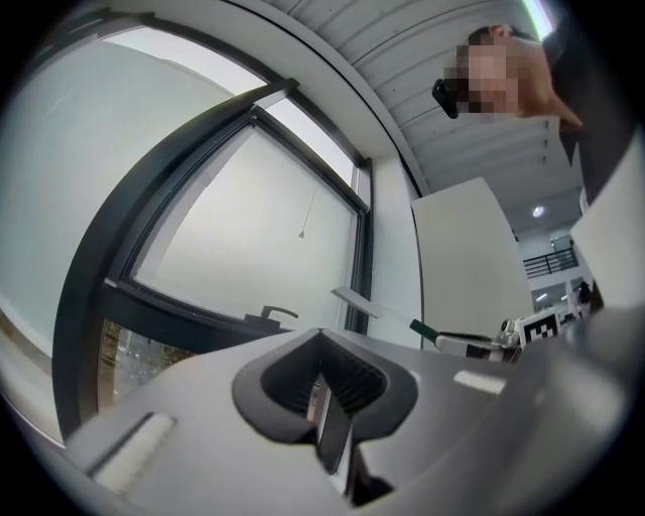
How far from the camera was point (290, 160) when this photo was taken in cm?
66.9

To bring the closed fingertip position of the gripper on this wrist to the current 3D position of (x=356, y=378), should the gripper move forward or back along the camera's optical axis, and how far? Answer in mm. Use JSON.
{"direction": "back", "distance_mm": 41}

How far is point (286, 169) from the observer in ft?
2.11

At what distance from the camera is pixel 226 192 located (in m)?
0.43

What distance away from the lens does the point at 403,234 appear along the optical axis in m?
0.72

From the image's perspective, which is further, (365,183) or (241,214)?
(365,183)

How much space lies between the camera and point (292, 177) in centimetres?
66.2

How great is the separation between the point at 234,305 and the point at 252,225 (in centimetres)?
26.9

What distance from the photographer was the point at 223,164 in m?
0.43

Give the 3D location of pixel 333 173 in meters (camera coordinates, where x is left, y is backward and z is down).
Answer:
(-0.051, -0.710, -0.429)

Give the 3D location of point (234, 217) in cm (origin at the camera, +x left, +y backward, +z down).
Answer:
(28.9, -44.5, -13.4)

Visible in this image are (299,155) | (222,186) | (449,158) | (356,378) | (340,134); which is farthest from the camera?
(449,158)

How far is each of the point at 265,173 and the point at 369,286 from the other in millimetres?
697

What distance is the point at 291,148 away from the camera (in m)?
0.59

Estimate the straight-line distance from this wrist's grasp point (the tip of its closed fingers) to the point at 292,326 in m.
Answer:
0.46

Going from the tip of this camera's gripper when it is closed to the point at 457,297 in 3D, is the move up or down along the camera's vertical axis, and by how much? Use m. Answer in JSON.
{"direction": "down", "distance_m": 0.094}

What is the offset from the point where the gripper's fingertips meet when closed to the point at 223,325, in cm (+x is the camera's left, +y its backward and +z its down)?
(25.7, -21.2, 11.3)

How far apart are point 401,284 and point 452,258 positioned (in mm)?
244

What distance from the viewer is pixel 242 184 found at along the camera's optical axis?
0.48 m

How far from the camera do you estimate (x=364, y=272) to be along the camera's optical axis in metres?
0.75

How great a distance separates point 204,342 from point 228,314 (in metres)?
0.11

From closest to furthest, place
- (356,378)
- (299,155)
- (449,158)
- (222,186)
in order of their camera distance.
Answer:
(356,378) < (222,186) < (299,155) < (449,158)

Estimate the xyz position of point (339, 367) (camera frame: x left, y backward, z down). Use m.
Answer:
(-0.010, -0.083, 0.068)

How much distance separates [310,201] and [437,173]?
175.1cm

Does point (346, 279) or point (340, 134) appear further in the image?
point (340, 134)

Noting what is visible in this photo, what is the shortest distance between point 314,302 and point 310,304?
2.4cm
